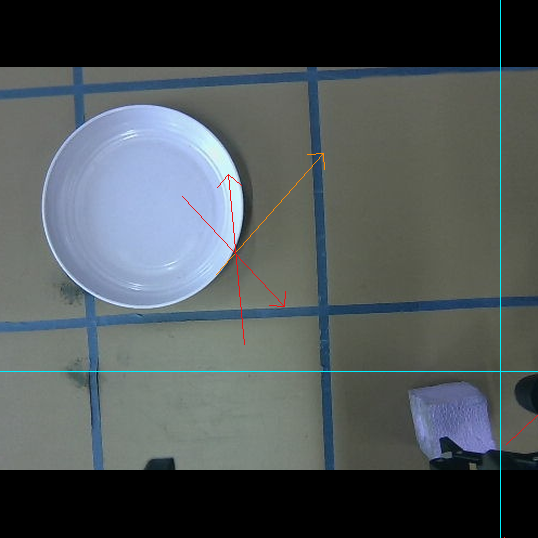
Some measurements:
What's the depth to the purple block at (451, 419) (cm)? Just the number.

44.1

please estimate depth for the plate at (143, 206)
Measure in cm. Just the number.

52.1

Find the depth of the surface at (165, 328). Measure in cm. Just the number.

52.1

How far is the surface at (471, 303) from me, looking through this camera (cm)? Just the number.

50.2

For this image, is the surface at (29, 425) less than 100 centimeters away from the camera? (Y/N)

Y

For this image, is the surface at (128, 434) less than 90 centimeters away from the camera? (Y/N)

Y

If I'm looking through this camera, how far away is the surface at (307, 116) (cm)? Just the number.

51.4

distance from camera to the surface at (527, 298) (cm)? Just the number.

49.8

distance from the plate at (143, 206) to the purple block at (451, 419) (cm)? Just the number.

36.3

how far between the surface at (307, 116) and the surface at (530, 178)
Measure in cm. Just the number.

23.4

